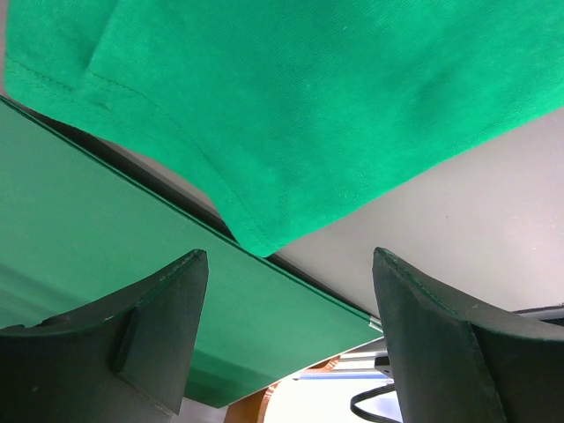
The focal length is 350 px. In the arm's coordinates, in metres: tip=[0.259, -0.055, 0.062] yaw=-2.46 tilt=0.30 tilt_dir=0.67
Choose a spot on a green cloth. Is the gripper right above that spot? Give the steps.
Green cloth: pixel (296, 109)
Spot straight below the gripper: (311, 194)
Offset right in the picture ~ -0.008 m
Offset up in the picture ~ 0.047 m
Picture right, in the arm's axes = (cos(yaw), sin(yaw)) = (cos(-2.46), sin(-2.46)) = (-0.777, -0.630)
Picture up, in the arm's axes = (-sin(yaw), cos(yaw)) = (0.630, -0.777)
Move = offset right * picture right + offset up * picture up = -0.008 * (-0.777, -0.630) + 0.047 * (0.630, -0.777) = (0.036, -0.031) m
New position = tip + move = (0.259, -0.055) + (0.036, -0.031) = (0.295, -0.086) m
Distance to move = sqrt(0.036**2 + (-0.031)**2) = 0.048 m
Lined up (within 0.02 m)? 0.048 >= 0.02, so no
